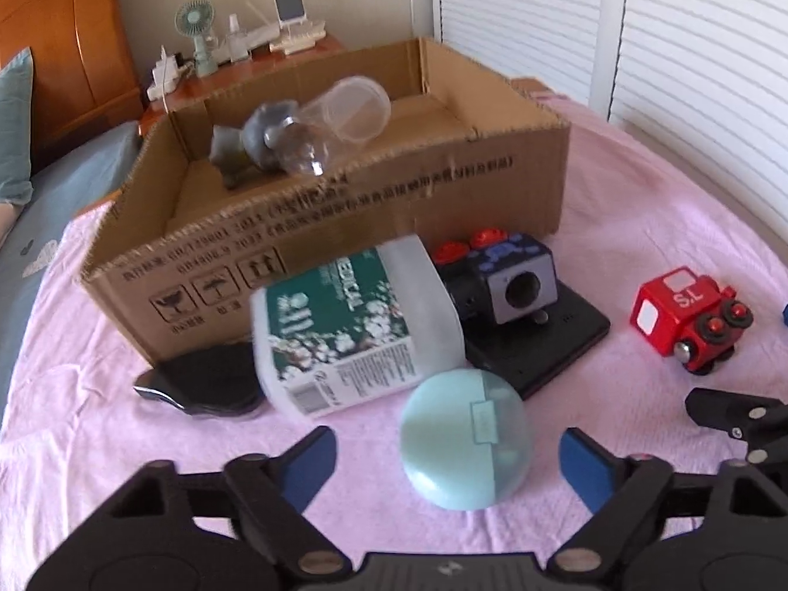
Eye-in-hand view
**Question:** Suppose a robot drags the wooden nightstand at <192, 89> a little to the right. Relative to the image, is that away from the centre or toward the centre?
**Answer:** toward the centre

**Question:** Suppose you trimmed away the right half of the picture. Would most of the wooden nightstand at <192, 89> remain?
**Answer:** yes

